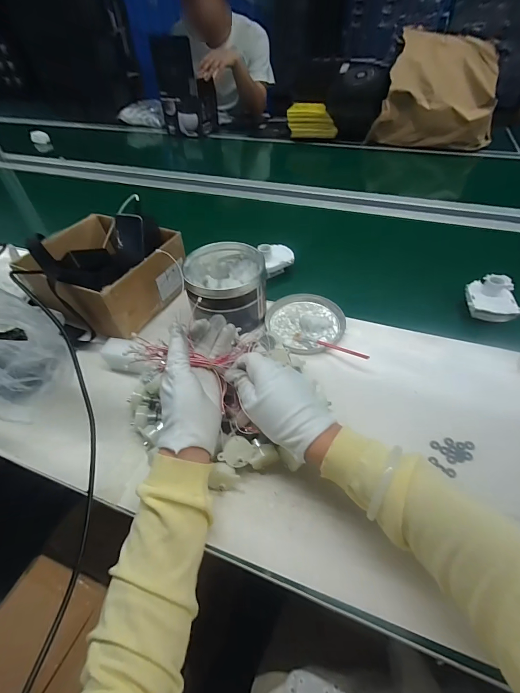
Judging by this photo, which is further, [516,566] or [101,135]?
[101,135]

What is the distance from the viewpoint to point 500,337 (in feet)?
3.007

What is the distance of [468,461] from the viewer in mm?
371

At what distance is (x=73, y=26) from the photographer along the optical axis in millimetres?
1330

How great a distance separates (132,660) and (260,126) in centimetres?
153.1

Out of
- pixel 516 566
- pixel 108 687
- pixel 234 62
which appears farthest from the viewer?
pixel 234 62

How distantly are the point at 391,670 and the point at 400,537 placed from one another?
0.274 metres

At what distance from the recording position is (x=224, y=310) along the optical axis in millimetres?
495

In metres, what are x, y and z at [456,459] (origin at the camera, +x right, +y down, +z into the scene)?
(0.229, 0.132, 0.375)

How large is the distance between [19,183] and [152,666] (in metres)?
1.616

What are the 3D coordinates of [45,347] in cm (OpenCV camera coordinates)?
(-26.3, 0.2, 39.3)

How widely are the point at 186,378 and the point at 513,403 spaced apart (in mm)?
418

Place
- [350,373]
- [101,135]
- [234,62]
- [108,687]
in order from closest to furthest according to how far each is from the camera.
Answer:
[108,687], [350,373], [234,62], [101,135]

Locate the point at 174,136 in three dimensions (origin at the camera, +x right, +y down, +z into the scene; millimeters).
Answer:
(-344, -846, 1296)

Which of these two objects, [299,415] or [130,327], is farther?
[130,327]

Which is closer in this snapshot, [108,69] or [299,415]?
[299,415]

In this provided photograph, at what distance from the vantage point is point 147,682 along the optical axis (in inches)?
9.72

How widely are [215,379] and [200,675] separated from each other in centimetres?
54.0

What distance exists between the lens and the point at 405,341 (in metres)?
0.478

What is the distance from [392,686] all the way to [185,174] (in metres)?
1.227

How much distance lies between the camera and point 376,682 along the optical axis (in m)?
0.390

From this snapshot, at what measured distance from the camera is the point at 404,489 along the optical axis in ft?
0.883

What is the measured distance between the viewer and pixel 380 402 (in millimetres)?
458
